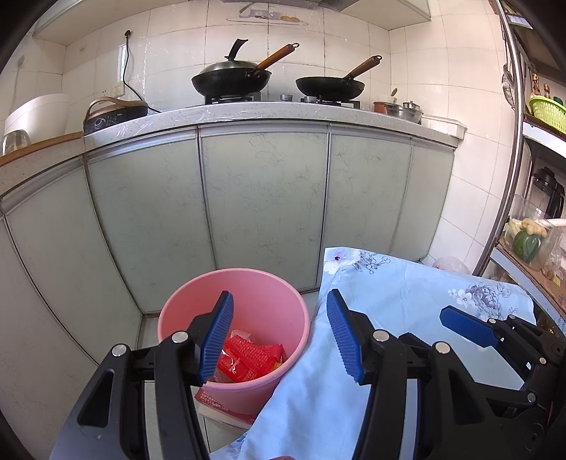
Q1. Need the closer of the cabinet doors near (262,198) and the red-and-white box near (226,407) to the camera.
[a] the cabinet doors
[b] the red-and-white box
A1. [b]

Q2. Does the spot at (386,253) lie farther from the camera than the spot at (343,116)?
[a] No
[b] Yes
A2. [b]

Q3. What's the depth of the spot at (105,252) in this frame?
[a] 103.1 cm
[b] 54.6 cm
A3. [b]

Q4. How far does the camera sit from the spot at (433,227)?
[a] 335.8 cm
[b] 184.2 cm
[c] 101.0 cm
[d] 55.4 cm
A4. [c]

Q5. How far away does the spot at (385,94) sit from the point where this was shot?
[a] 63.5 cm
[b] 108.1 cm
A5. [b]

Q6. Tell me if the spot at (355,364) is nearer to the camera than 4 cm.
[a] Yes
[b] No
A6. [b]

Q7. Where along the depth axis is the spot at (422,122), counting from the camera?
[a] 161.0 cm
[b] 84.9 cm
A7. [b]

